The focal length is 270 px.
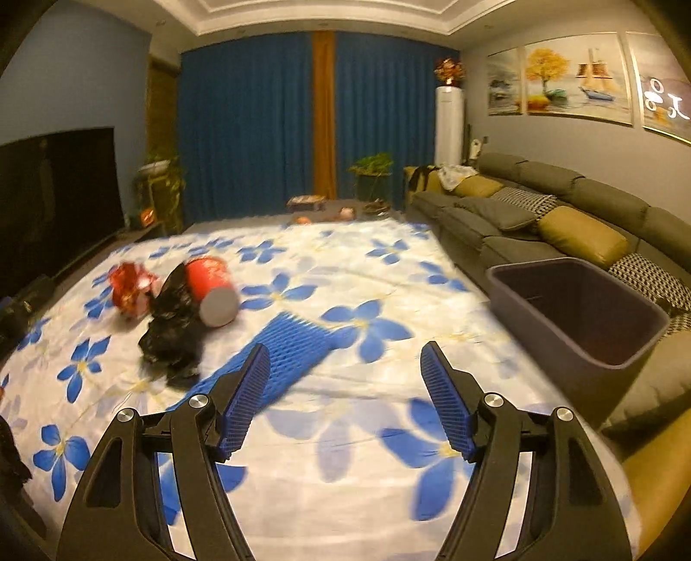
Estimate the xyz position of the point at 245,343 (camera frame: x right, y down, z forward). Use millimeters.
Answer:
(-101, 63, 258)

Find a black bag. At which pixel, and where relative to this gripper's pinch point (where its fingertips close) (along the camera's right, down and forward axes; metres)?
(173, 328), offset (-0.162, 0.007, 0.084)

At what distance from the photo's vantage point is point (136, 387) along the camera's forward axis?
0.186 metres

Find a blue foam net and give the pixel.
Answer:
(287, 350)

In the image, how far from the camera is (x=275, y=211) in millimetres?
3121

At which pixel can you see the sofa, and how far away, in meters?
(562, 207), 1.282 meters

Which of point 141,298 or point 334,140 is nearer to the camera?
point 141,298

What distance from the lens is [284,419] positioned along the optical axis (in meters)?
0.182

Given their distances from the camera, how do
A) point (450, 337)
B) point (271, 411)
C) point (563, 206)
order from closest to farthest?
point (271, 411), point (450, 337), point (563, 206)

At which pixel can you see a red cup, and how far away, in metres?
(212, 289), 0.257 metres

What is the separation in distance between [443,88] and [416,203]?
5.381 feet

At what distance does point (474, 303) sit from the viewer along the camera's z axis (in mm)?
322

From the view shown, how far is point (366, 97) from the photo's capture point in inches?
102.65

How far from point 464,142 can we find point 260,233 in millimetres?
3286

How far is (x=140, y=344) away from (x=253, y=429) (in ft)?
0.513

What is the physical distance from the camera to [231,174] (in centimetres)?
281.9

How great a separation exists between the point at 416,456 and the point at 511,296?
0.636 ft

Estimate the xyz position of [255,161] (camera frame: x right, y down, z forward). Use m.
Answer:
(-1.049, -1.423, 2.800)

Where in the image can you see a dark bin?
[579,311]

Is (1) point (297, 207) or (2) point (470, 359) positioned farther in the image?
(1) point (297, 207)

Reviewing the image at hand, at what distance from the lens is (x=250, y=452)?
153mm

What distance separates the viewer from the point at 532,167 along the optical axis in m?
1.660
